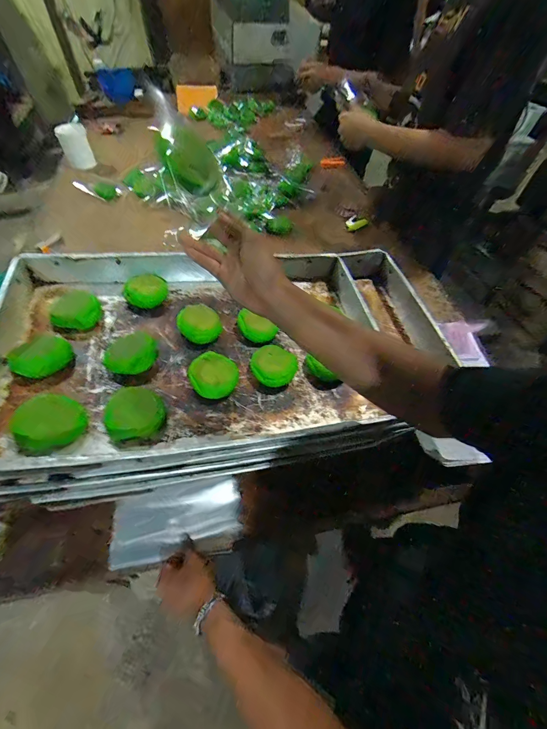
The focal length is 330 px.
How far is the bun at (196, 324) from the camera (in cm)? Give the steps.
Opposite edges: (176, 325), (222, 326)
Actual size ≈ 8.3 cm
Size in the image = √((222 - 176)² + (326 - 325)²) = 46 px
Distance from the camera = focal length · actual size / size in the image = 330 · 8.3 / 46 = 59.5 cm
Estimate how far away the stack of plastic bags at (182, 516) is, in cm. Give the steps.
Opposite edges: (110, 539), (240, 508)
Actual size ≈ 22.6 cm
Size in the image = √((240 - 110)² + (539 - 508)²) = 134 px
Distance from the camera = focal length · actual size / size in the image = 330 · 22.6 / 134 = 55.7 cm
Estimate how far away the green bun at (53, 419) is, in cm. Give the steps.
Opposite edges: (8, 423), (88, 423)
Actual size ≈ 10.9 cm
Size in the image = 88 - 8 = 80 px
Distance from the camera = focal length · actual size / size in the image = 330 · 10.9 / 80 = 45.0 cm
